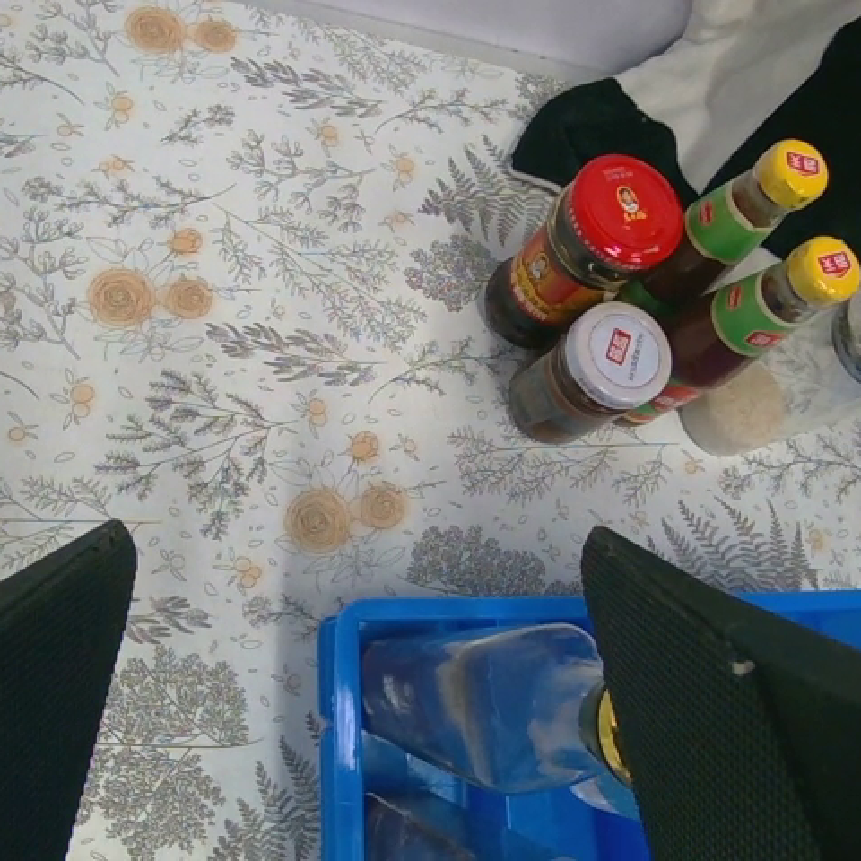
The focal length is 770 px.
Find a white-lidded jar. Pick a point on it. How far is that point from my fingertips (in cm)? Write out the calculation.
Where the fingertips would meet: at (360, 536), depth ≈ 14.9 cm
White-lidded jar: at (603, 372), depth ≈ 42.7 cm
Forward = object depth - fingertip depth = 42.7 - 14.9 = 27.8 cm
Right of the fingertips ≈ 13.1 cm
Down from the fingertips ≈ -5.6 cm
Distance = √(forward² + right² + down²) = √(27.8² + 13.1² + (-5.6)²) = 31.2 cm
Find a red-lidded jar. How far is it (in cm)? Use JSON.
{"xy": [607, 234], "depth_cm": 40.2}
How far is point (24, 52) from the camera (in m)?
0.50
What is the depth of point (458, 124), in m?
0.57
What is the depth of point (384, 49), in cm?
57.0
